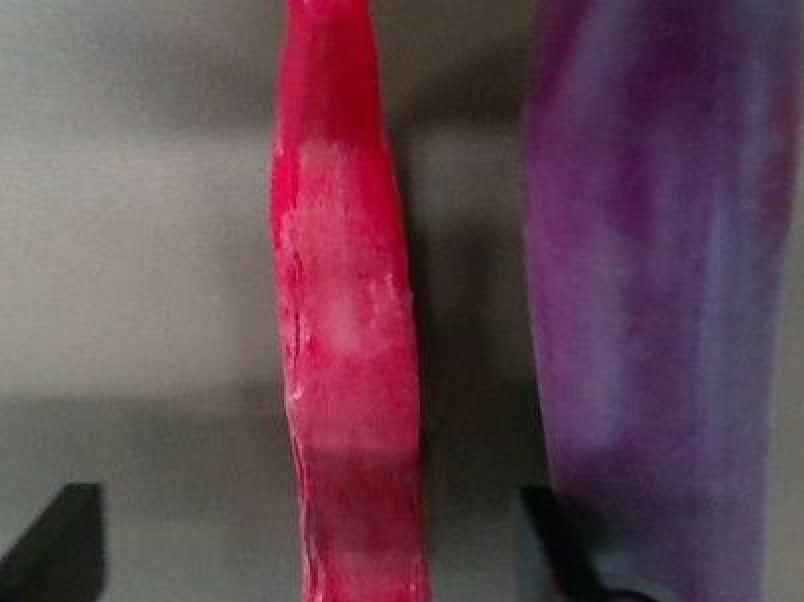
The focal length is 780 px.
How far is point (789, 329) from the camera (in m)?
0.161
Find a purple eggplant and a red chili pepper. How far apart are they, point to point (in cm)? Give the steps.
Purple eggplant: at (665, 103), depth ≈ 10.2 cm
Red chili pepper: at (349, 347), depth ≈ 14.0 cm
Difference in the image plane ≈ 5.7 cm
Depth difference = 14.0 - 10.2 = 3.8 cm
Total distance = √(difference in the image plane² + depth difference²) = √(5.7² + 3.8²) = 6.9 cm
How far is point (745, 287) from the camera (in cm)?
11.9
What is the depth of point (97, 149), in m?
0.150
